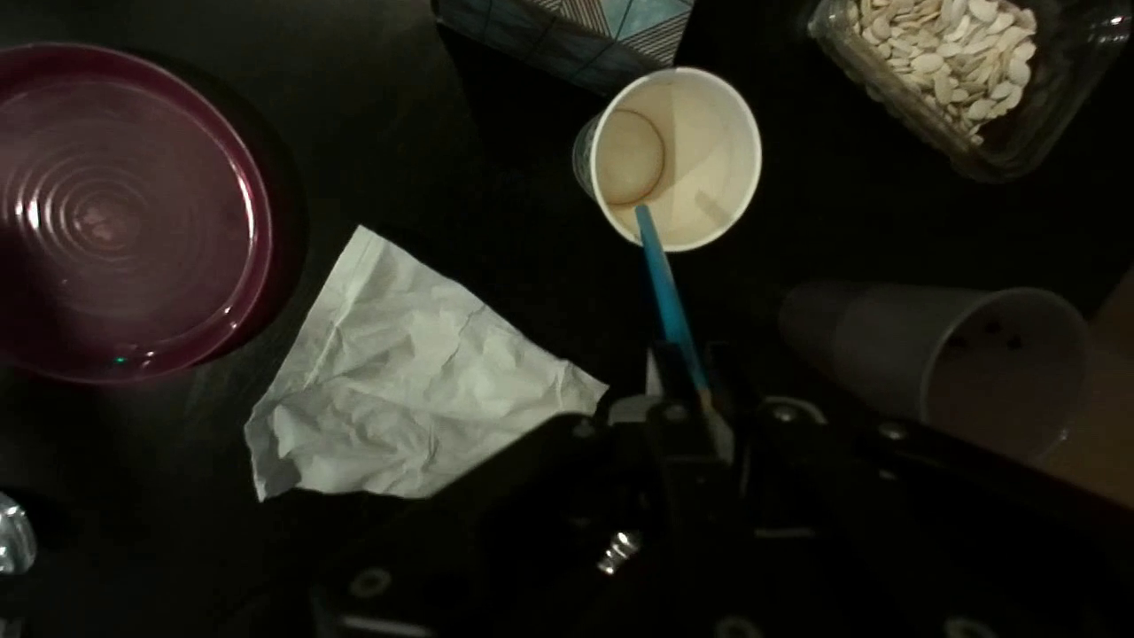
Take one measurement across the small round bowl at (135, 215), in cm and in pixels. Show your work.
True size ≈ 17.8 cm
Opposite edges: (136, 58), (136, 379)
Size in pixels = 379 − 58 = 321 px
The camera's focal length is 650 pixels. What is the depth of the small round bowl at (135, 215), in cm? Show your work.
Distance from the camera = focal length × true size / size in pixels = 650 × 17.8 / 321 = 36.0 cm
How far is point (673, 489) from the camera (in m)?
0.10
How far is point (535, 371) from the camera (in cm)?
42.4
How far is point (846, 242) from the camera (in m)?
0.47
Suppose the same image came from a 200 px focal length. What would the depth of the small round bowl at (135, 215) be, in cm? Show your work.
Distance from the camera = focal length × true size / size in pixels = 200 × 17.8 / 321 = 11.1 cm
